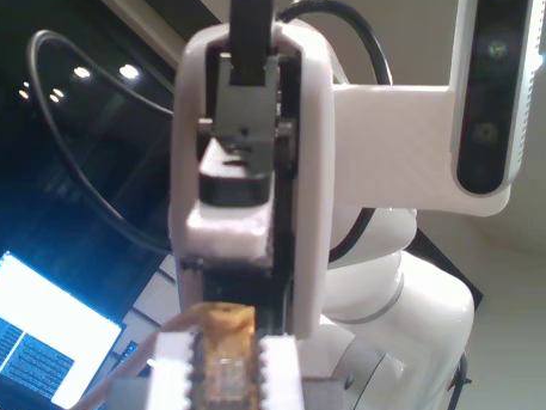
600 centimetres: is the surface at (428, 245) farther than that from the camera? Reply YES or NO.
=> NO
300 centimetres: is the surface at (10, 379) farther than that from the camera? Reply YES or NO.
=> NO
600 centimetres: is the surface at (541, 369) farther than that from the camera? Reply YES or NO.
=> NO
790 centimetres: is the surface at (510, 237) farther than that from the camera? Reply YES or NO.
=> NO
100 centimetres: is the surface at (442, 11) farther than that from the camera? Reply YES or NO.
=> YES
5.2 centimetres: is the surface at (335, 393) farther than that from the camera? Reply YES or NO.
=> YES
